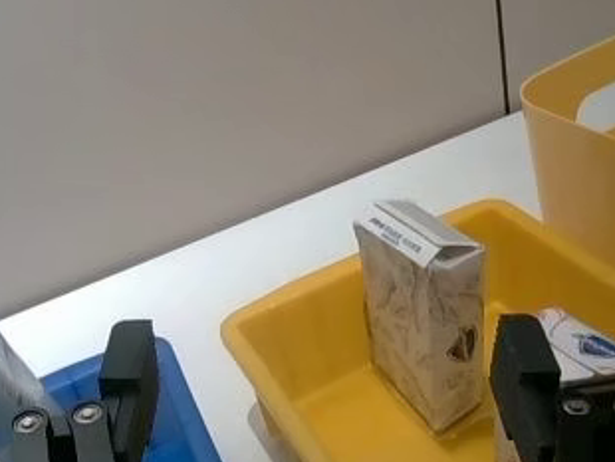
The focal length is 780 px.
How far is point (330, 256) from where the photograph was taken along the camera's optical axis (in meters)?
0.58

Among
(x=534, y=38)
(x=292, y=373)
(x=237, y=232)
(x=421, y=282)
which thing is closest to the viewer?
(x=421, y=282)

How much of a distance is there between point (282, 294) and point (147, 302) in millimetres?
156

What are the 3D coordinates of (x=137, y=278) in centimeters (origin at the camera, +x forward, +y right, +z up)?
(57.9, -12.6, -3.6)

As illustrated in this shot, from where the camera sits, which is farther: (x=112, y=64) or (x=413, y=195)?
(x=413, y=195)

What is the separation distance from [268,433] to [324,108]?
293mm

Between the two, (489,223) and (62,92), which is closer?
(489,223)

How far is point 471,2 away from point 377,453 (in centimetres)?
41.2

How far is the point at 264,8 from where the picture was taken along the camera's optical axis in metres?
0.57

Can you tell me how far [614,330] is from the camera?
1.250 ft

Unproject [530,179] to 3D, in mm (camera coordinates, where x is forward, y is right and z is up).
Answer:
(644, 183, 42)

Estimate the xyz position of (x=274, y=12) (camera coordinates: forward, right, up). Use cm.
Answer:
(58.0, -2.4, 16.1)

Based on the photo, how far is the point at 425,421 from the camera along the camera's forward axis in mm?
432

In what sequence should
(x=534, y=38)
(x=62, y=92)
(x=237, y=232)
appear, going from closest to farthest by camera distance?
1. (x=62, y=92)
2. (x=237, y=232)
3. (x=534, y=38)

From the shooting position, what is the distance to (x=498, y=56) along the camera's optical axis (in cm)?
70.8

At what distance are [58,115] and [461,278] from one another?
31.1 centimetres

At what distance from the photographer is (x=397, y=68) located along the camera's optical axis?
0.66 meters

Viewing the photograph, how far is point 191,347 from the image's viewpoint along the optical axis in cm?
50.7

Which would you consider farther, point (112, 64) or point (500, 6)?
point (500, 6)

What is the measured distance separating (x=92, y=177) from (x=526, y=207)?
0.33m

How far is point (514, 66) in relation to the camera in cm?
72.2

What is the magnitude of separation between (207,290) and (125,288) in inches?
2.50

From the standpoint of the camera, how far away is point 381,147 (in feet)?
2.25
